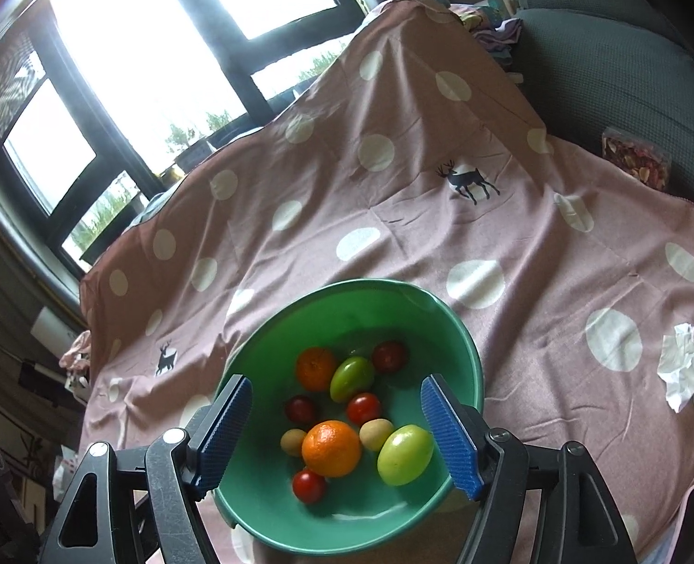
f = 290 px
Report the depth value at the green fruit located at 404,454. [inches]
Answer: 6.4
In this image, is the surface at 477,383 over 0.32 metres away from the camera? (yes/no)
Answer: No.
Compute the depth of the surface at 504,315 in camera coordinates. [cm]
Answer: 23.2
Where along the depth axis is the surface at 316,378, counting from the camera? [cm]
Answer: 24.6
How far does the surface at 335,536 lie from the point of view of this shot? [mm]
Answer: 139
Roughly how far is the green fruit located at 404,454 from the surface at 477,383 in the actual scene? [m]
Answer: 0.074
